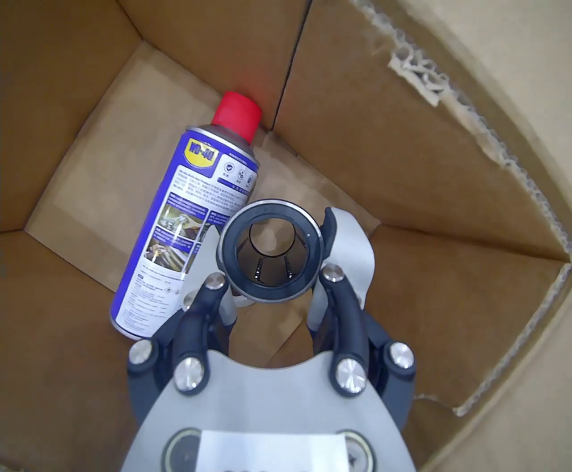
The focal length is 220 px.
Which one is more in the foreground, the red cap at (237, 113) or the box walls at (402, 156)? I'd say the box walls.
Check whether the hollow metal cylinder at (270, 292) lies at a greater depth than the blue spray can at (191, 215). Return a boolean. false
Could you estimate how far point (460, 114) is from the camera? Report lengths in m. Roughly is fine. The camera is 0.06 meters from point (460, 114).
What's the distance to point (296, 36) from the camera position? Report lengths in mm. Maybe 76 millimeters.
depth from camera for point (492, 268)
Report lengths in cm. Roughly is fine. Roughly 10 centimeters.
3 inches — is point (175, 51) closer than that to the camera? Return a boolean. false
